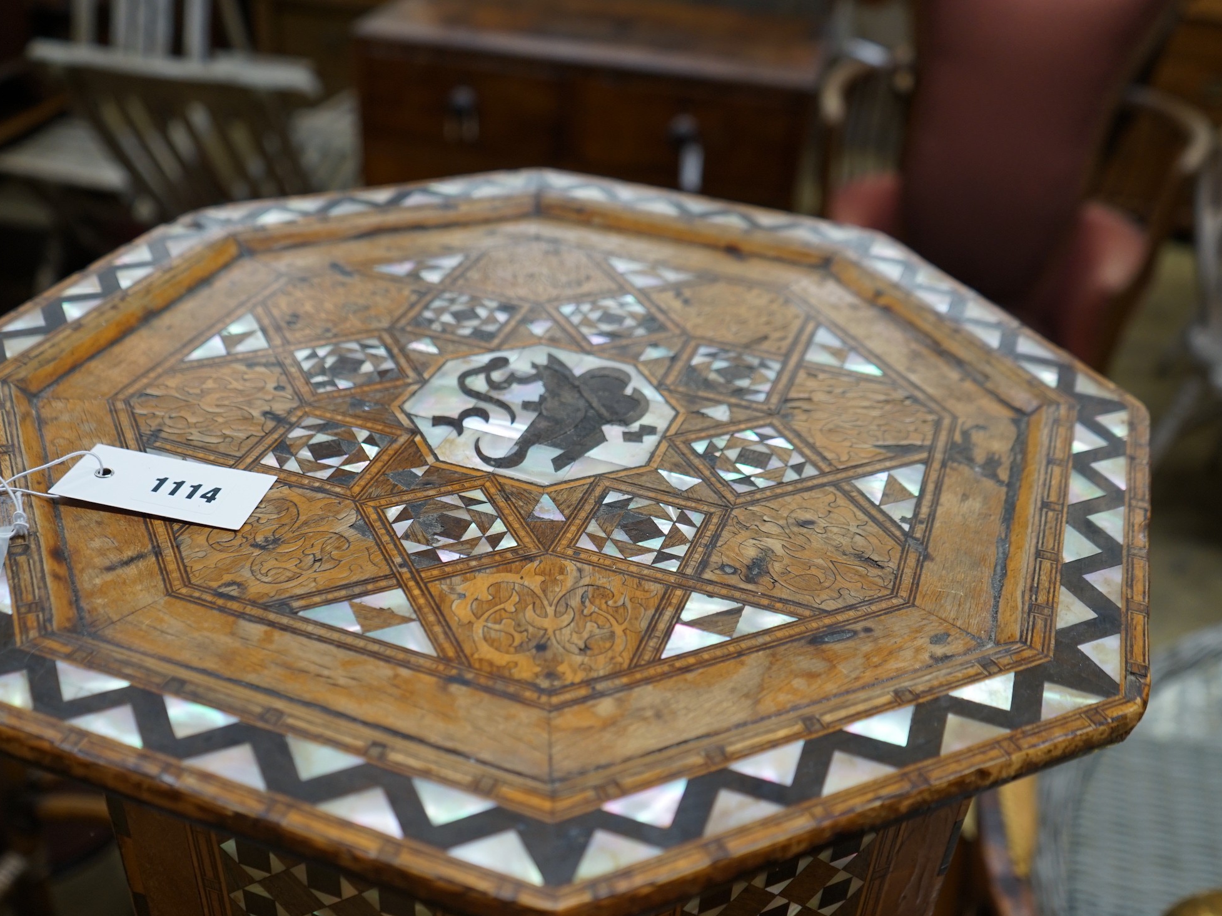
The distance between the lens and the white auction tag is 0.53 m.
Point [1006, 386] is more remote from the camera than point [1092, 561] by 0.10 m.
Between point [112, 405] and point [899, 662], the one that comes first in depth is point [899, 662].
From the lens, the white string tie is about 0.52 m away.
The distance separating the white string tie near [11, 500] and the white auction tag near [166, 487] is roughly 0.05 m.
